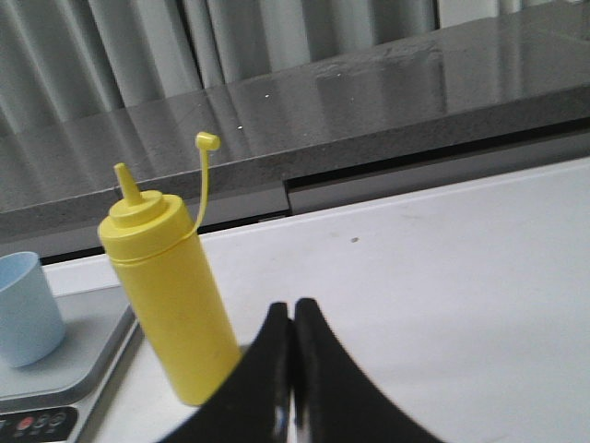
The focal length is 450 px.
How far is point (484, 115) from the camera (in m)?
0.54
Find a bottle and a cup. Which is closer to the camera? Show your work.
Bottle: at (150, 240), depth ≈ 30.8 cm
Cup: at (31, 322), depth ≈ 39.8 cm
Compare the depths: 30.8 < 39.8
Closer to the camera: bottle
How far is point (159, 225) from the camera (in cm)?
30.9
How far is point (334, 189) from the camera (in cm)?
62.0
